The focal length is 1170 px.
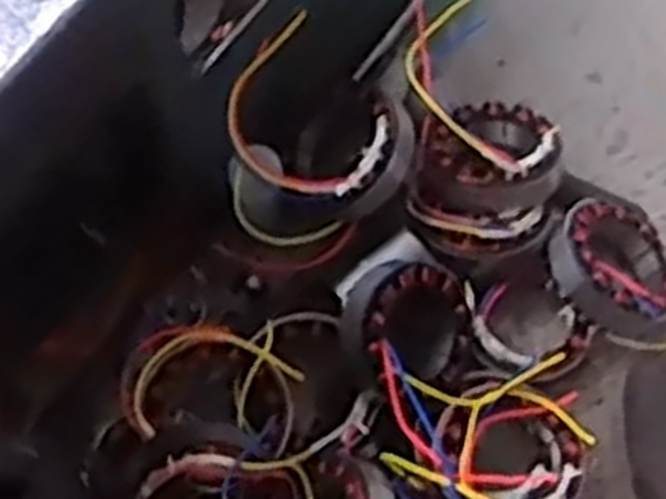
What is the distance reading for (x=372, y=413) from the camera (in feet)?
3.042

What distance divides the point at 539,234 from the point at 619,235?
0.095 m

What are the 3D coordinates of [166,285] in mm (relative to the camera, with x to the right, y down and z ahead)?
(-145, 32, 1011)

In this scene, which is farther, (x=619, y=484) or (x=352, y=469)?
(x=619, y=484)

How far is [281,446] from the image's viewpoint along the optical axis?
90.0 cm

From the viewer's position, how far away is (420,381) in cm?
90.3

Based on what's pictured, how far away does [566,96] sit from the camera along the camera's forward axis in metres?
1.083

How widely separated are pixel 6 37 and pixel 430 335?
1.496ft

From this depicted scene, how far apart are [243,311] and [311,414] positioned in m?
0.108

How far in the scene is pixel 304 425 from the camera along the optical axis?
97.1 cm

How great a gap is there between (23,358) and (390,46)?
1.423ft

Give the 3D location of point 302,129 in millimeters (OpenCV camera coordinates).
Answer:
(-26, -102, 998)

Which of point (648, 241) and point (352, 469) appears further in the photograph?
point (648, 241)

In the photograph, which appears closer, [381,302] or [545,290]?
[381,302]

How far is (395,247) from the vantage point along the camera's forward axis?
973 millimetres

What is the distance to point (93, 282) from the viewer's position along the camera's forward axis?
98.0 centimetres

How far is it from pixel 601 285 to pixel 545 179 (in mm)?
101

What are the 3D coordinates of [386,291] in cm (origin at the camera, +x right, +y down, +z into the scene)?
(4.1, 3.3, 91.6)

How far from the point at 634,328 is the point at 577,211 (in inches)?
4.28

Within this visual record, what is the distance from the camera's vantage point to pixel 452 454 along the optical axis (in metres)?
0.897

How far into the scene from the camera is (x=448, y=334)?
37.00 inches
